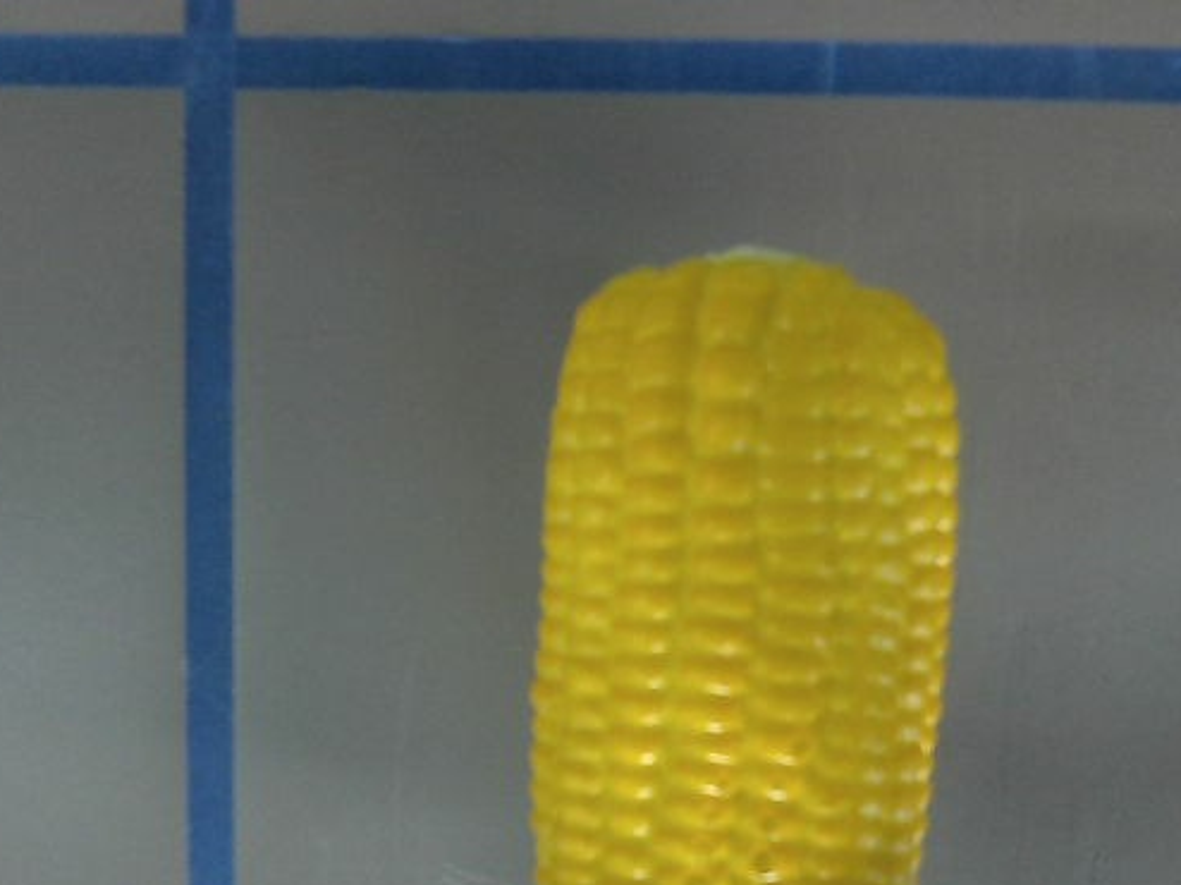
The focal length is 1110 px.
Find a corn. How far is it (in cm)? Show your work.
Location: (749, 484)
Edge pixels: (534, 691), (937, 716)
Apparent size = √((937 - 534)² + (716 - 691)²) = 404 px
True size ≈ 5.2 cm
Depth = focal length · true size / apparent size = 1110 · 5.2 / 404 = 14.3 cm
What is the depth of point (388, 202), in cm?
20.7
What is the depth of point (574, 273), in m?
0.206
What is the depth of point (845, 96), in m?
0.200
